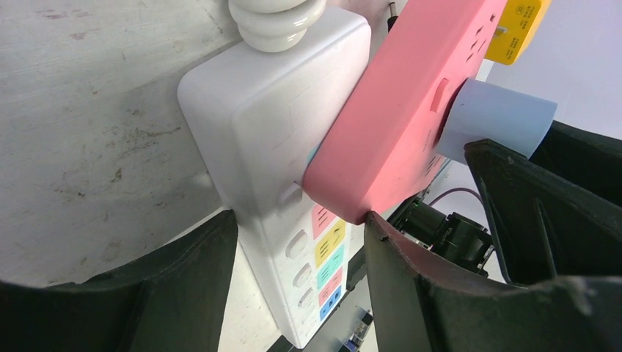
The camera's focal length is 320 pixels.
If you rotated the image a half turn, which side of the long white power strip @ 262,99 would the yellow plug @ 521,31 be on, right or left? left
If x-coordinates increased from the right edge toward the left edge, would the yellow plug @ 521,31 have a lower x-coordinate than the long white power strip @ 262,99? yes
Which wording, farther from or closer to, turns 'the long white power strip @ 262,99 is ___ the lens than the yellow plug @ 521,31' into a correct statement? closer to
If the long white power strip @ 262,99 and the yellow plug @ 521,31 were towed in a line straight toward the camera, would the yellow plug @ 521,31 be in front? no
